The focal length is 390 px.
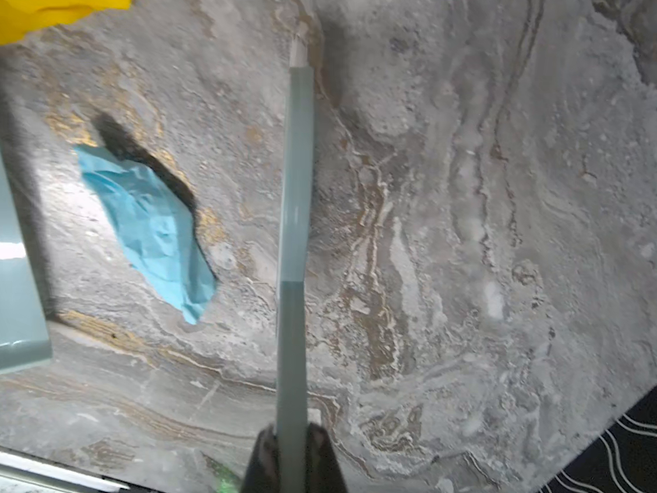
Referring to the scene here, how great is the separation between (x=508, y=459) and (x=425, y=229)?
0.240 m

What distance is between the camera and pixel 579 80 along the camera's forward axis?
224mm

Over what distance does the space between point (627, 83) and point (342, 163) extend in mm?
166

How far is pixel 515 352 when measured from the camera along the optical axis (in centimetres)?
30.7

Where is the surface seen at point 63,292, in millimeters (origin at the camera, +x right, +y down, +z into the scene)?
(-143, 23, 198)

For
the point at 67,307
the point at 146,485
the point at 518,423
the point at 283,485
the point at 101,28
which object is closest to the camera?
the point at 283,485

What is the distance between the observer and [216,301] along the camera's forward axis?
22.5 cm

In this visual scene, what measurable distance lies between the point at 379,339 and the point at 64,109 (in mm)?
217

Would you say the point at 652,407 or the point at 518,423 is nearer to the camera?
the point at 518,423

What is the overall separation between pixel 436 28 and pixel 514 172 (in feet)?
0.304

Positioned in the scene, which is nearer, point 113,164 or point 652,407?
point 113,164

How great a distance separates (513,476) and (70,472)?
0.362 m

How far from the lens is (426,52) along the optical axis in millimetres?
195

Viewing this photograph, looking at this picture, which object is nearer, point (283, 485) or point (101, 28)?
point (283, 485)

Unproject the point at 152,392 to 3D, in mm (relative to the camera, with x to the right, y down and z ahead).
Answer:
(-112, 86, 241)

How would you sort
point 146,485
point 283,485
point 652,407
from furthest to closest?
point 652,407, point 146,485, point 283,485

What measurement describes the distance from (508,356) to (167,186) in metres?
0.264

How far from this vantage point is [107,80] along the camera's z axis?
162mm

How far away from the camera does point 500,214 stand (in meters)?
0.249

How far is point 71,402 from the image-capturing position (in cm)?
22.9

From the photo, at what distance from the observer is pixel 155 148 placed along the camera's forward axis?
18.0cm

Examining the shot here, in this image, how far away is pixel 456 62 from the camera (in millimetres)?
201

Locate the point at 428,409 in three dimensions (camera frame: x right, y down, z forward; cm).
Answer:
(7.4, 11.5, 31.1)
